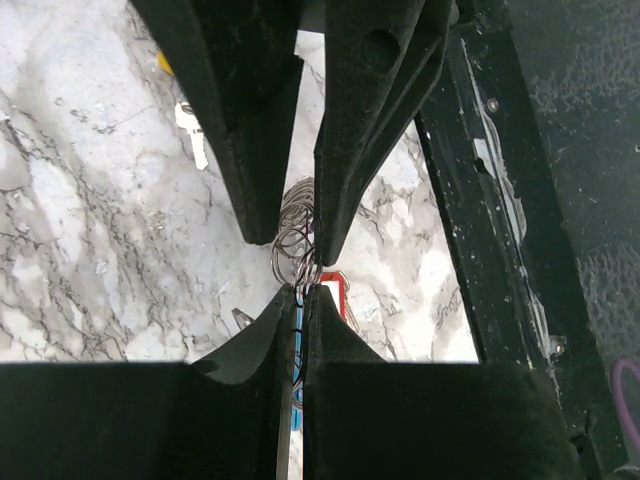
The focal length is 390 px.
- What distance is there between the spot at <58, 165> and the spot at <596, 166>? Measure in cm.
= 48.8
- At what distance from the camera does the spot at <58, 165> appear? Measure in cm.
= 27.3
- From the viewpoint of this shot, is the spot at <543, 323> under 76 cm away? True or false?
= True
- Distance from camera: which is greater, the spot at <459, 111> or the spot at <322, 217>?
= spot at <459, 111>
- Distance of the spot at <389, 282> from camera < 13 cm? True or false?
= False
